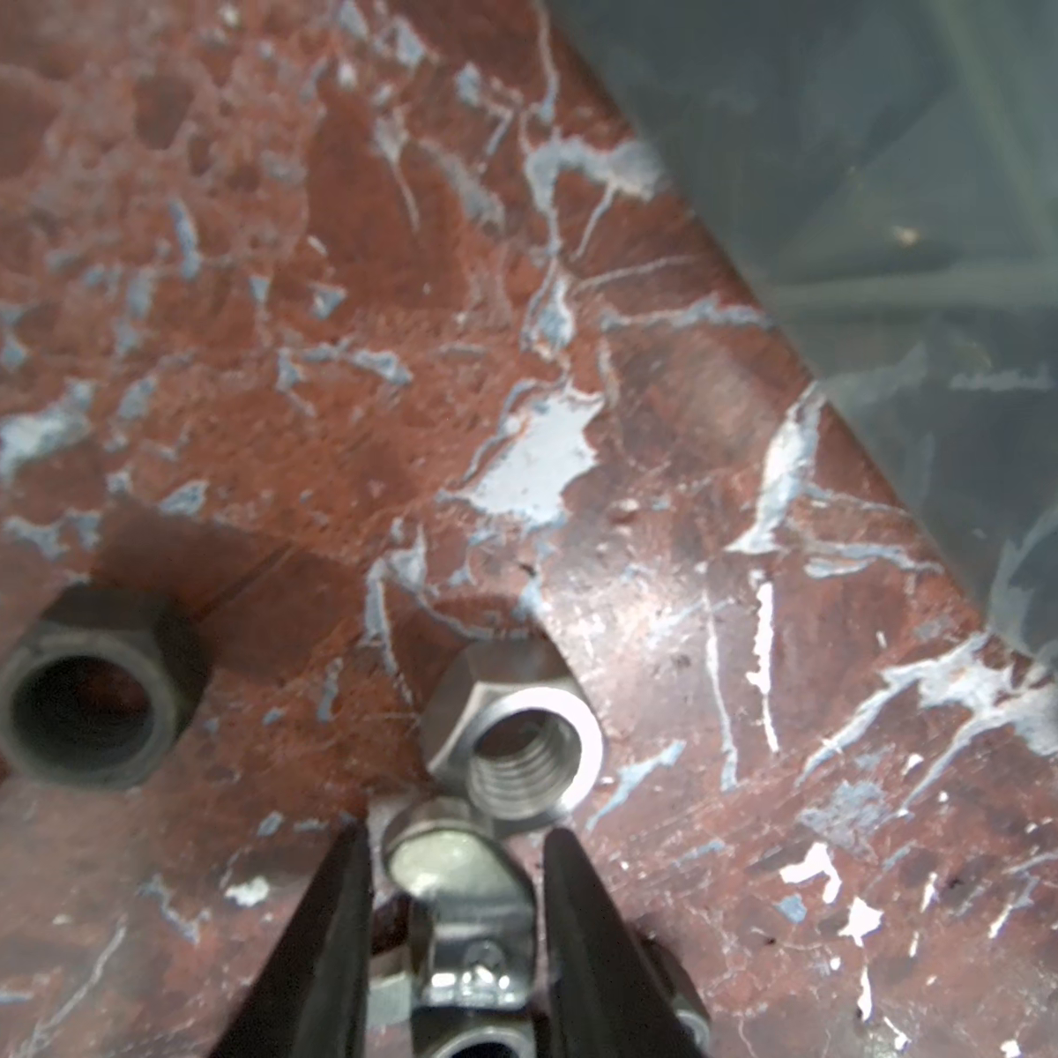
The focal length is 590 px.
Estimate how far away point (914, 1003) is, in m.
0.142
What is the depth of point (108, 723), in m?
0.077
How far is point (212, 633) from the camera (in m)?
0.082
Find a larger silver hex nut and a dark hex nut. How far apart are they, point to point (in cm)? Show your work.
Larger silver hex nut: pixel (517, 740), depth ~ 9.3 cm
Dark hex nut: pixel (94, 692), depth ~ 8.0 cm
Gap in the image plane ~ 5.9 cm
Depth gap = 9.3 - 8.0 = 1.3 cm
Total distance = sqrt(gap in the image plane**2 + depth gap**2) = sqrt(5.9**2 + 1.3**2) = 6.0 cm
